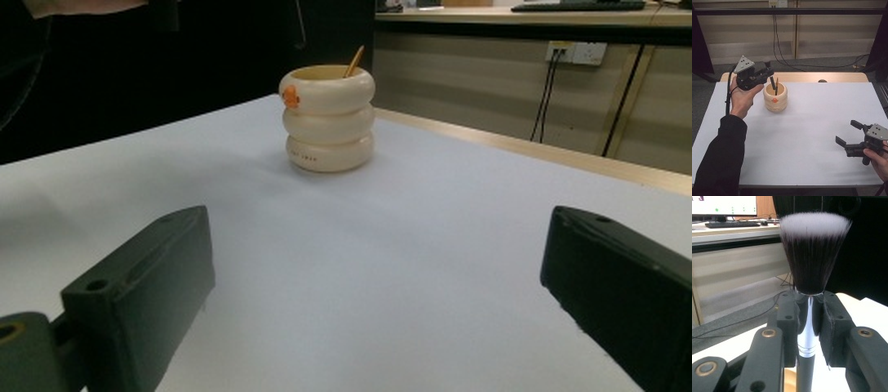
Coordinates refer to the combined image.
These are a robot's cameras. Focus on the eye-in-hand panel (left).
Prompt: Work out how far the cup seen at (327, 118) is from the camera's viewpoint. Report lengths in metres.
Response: It's roughly 0.355 metres from the lens.

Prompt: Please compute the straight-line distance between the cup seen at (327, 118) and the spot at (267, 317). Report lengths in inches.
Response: It comes to 8.1 inches.

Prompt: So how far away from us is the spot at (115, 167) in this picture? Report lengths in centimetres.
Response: Estimated at 42.8 centimetres.

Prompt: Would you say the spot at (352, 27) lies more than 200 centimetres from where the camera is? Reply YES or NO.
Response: NO

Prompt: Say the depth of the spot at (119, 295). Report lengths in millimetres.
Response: It's about 57 millimetres away.

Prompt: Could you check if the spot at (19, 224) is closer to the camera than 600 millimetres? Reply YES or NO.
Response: YES

